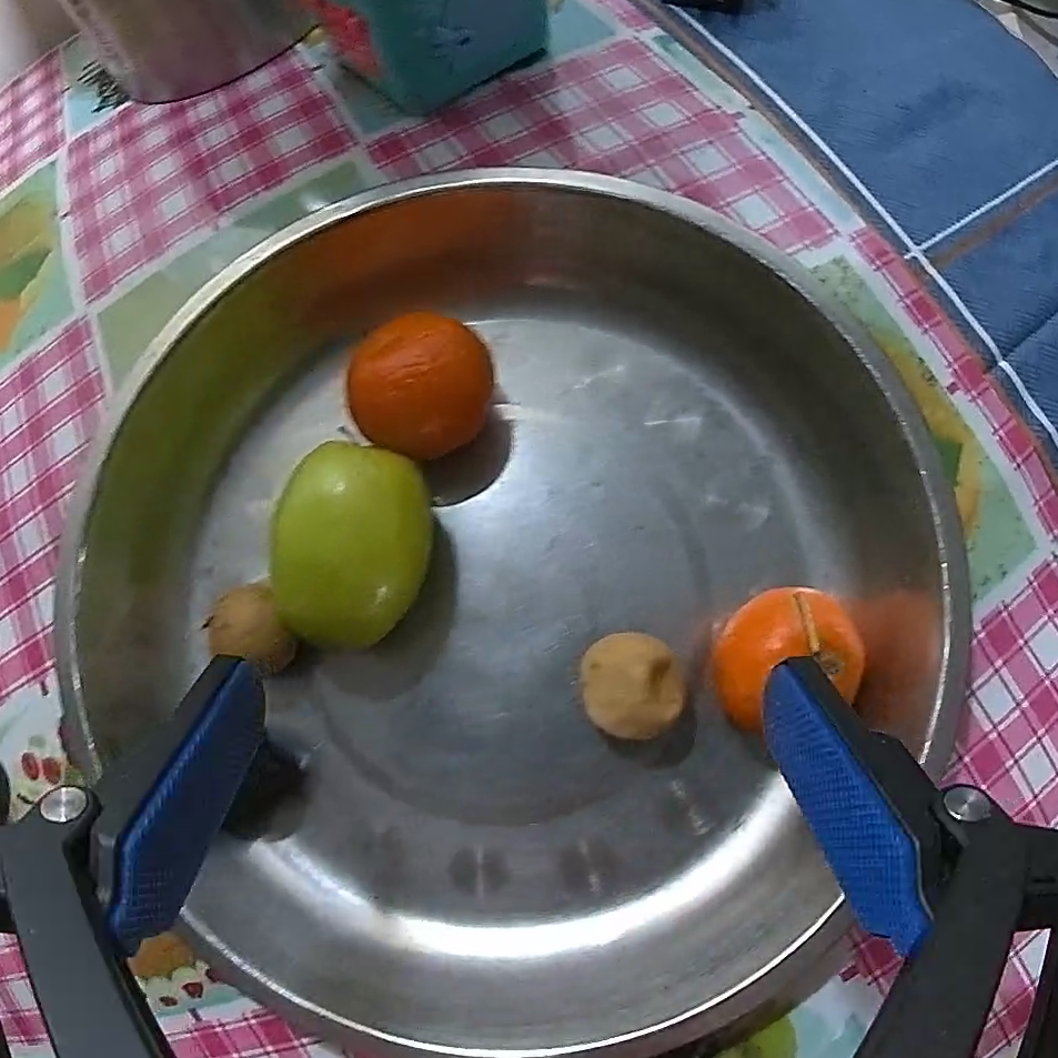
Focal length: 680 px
**Were the photo printed and hung upside down on a wall, which of the green fruit at <354, 509> or the kettle would be seen nearer the floor?
A. the green fruit
B. the kettle**
B

**If you flipped this picture across its vertical axis, on which side of the kettle would the green fruit at <354, 509> be: left or right?
A. right
B. left**
B

**Which way does the green fruit at <354, 509> slide in the picture if it's pulled away from the kettle, right or left?
A. right
B. left**
A

